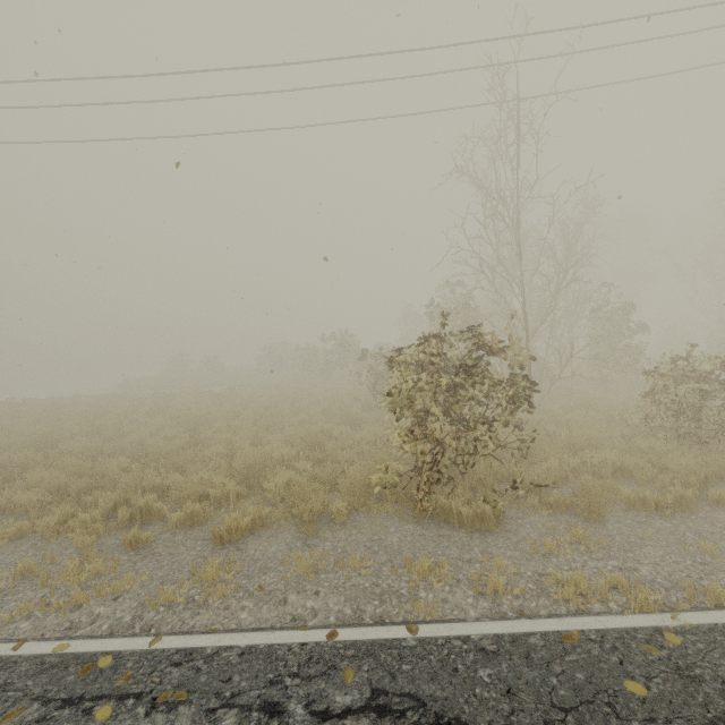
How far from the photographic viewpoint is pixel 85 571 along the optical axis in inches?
195

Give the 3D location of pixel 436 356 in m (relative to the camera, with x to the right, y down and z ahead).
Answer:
(1.28, -0.11, 6.28)

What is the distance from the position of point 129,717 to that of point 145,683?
30 cm

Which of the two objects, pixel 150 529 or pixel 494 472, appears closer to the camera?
pixel 150 529

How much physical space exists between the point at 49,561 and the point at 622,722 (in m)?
7.06

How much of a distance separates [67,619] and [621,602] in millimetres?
6079

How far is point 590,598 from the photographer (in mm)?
3840

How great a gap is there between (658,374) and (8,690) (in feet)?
38.7

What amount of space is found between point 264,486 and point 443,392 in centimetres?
374

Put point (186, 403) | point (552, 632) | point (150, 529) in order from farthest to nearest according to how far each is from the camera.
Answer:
point (186, 403)
point (150, 529)
point (552, 632)

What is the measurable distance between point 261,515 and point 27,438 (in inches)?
492

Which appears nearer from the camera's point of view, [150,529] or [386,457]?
[150,529]

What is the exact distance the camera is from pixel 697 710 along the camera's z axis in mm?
2602

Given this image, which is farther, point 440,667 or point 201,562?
point 201,562

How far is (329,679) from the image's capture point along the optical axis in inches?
120

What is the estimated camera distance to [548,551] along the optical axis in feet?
16.0

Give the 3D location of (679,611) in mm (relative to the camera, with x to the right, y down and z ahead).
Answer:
(3137, 2464, 3592)

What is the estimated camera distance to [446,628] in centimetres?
353

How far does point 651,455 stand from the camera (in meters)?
7.34

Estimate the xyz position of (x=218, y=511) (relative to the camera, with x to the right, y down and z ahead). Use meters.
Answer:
(-2.60, 2.68, 6.52)

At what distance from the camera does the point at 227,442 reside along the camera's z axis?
961 cm

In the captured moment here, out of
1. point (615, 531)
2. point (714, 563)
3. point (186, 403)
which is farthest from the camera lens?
point (186, 403)
